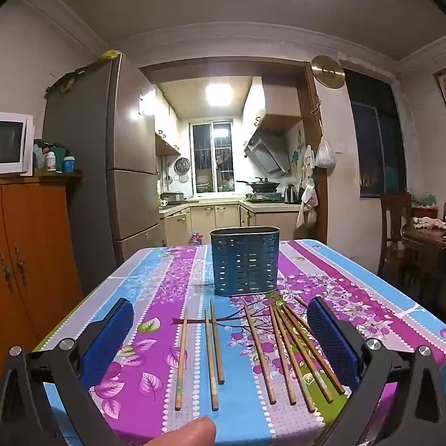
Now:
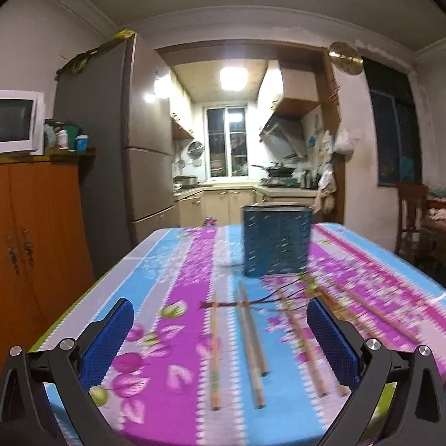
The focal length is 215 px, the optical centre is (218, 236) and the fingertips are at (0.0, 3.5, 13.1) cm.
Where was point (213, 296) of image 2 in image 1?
[184, 313]
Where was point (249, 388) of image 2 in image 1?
[208, 393]
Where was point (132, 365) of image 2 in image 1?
[112, 372]
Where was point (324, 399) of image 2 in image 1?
[274, 406]
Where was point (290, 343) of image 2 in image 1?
[250, 355]
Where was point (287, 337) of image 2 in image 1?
[247, 350]
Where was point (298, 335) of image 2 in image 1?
[257, 349]
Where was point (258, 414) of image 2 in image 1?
[213, 415]
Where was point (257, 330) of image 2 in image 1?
[220, 344]
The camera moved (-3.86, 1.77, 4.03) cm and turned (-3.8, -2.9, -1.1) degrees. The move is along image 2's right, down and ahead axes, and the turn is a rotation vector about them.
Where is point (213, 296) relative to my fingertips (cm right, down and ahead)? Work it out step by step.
Match in image 1: (184, 313)
Lens distortion: too large to triangulate
Estimated depth ≈ 37.4 cm
Right of the camera ≈ -1.0 cm
Down from the camera ≈ 10.7 cm
From the fingertips = (right, down, depth) - fingertips = (-1.0, 10.7, 37.4) - (0.0, 3.5, 13.1) = (-1.0, 7.2, 24.3) cm
Between the fingers? no
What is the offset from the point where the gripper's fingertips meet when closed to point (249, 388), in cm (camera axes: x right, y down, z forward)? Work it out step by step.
Match in image 1: (208, 393)
Lens distortion: too large to triangulate
Estimated depth ≈ 18.5 cm
Right of the camera ≈ 3.3 cm
Down from the camera ≈ 16.2 cm
From the fingertips = (right, down, depth) - fingertips = (3.3, 16.2, 18.5) - (0.0, 3.5, 13.1) = (3.3, 12.7, 5.4) cm
Between the fingers? no
